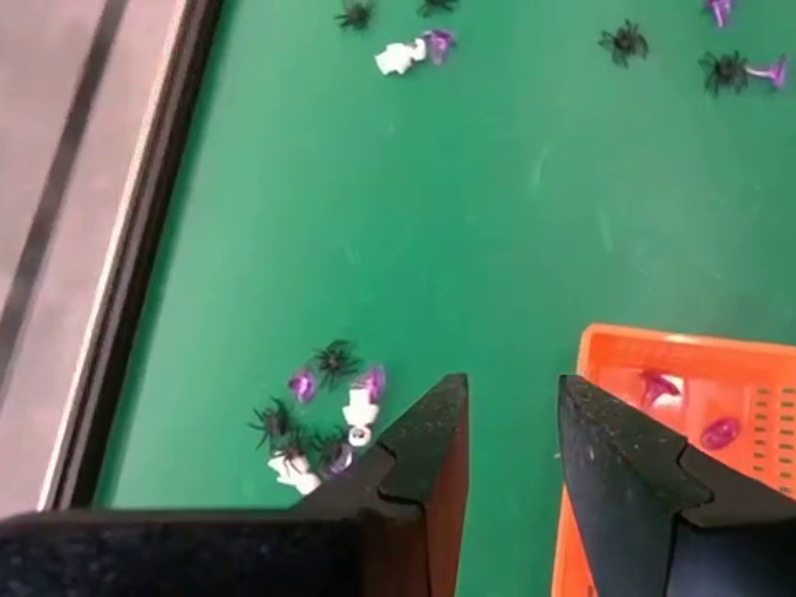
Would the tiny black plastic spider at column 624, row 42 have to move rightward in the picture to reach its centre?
no
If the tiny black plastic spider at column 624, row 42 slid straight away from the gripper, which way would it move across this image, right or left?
right
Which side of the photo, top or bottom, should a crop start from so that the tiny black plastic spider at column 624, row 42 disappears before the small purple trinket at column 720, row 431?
top
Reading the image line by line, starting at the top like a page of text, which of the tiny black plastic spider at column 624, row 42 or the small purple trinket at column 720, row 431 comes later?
the small purple trinket
